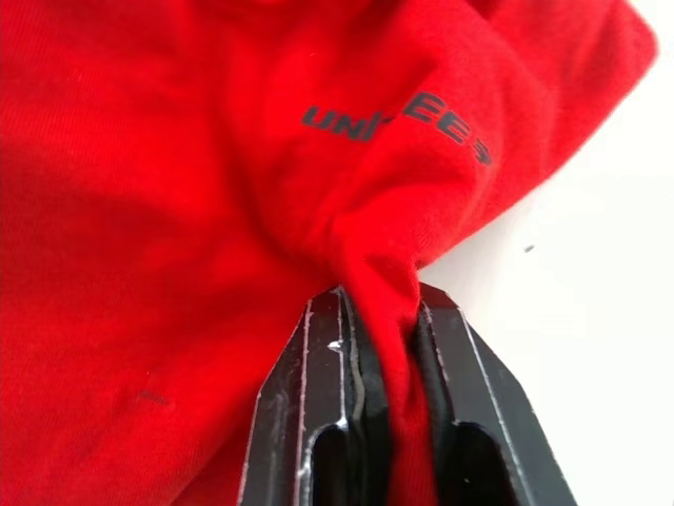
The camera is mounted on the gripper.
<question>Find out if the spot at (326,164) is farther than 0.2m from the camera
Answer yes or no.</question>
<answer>No</answer>
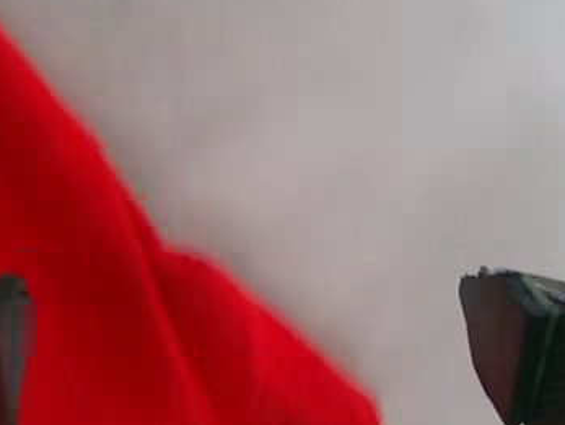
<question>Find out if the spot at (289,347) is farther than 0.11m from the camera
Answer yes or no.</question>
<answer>Yes</answer>
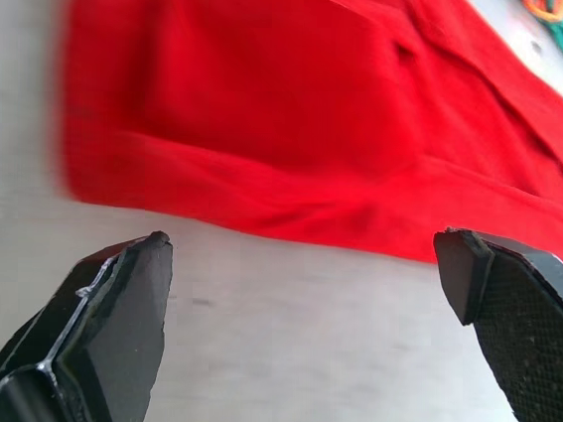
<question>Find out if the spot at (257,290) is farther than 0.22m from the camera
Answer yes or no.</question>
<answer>No</answer>
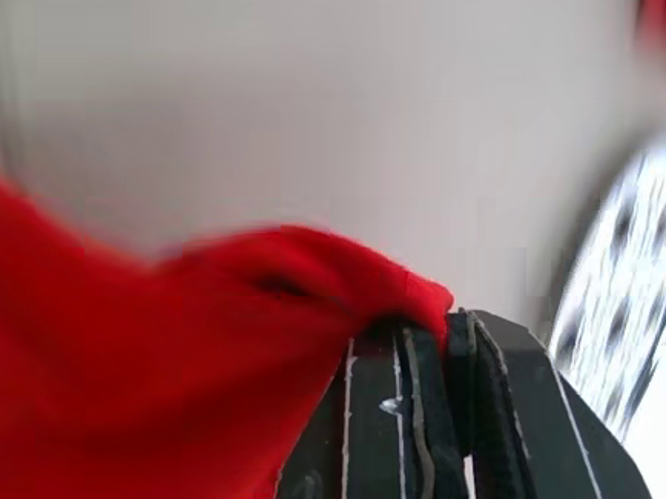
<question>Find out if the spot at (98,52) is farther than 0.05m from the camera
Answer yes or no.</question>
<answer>Yes</answer>
